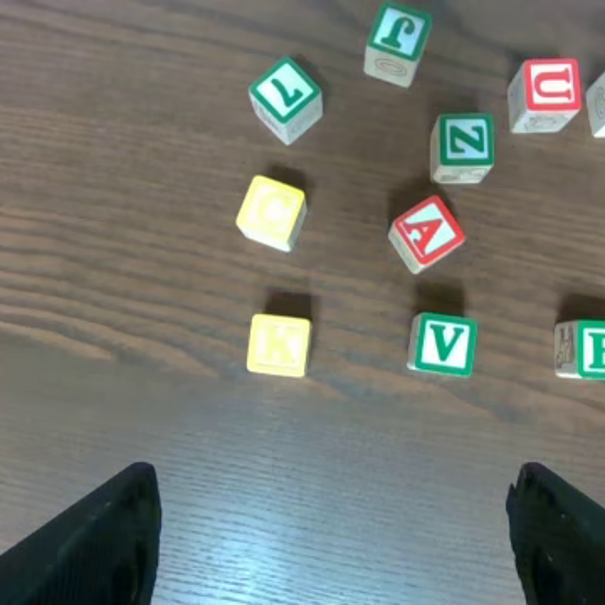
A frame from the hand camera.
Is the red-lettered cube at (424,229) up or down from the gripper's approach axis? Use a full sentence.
In gripper coordinates, the vertical direction toward the red-lettered cube at (424,229) is down.
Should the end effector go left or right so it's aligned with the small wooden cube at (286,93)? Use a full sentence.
The small wooden cube at (286,93) lies to the gripper's left.
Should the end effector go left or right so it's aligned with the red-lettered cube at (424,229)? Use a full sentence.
The red-lettered cube at (424,229) lies to the gripper's right.
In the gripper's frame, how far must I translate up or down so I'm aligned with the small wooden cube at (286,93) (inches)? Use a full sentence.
In the gripper's frame, the vertical correction needed to align with the small wooden cube at (286,93) is 1.7 in up.
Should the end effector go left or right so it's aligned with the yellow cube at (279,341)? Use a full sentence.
The yellow cube at (279,341) lies to the gripper's left.
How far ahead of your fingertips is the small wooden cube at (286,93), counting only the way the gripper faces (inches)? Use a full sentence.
The remaining forward travel before the fingers are even with the small wooden cube at (286,93) is 9.7 in.
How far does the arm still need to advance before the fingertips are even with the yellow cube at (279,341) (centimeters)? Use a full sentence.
The approach depth from the fingertips to the yellow cube at (279,341) is about 17.6 cm.
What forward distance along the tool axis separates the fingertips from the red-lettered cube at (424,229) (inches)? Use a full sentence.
Only counting the approach direction, the red-lettered cube at (424,229) is forward of the fingertip plane by 8.1 in.
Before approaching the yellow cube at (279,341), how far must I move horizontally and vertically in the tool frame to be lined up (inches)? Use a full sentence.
The sideways and vertical offset from the gripper's axis to the yellow cube at (279,341) is 1.0 in left and 2.8 in down.
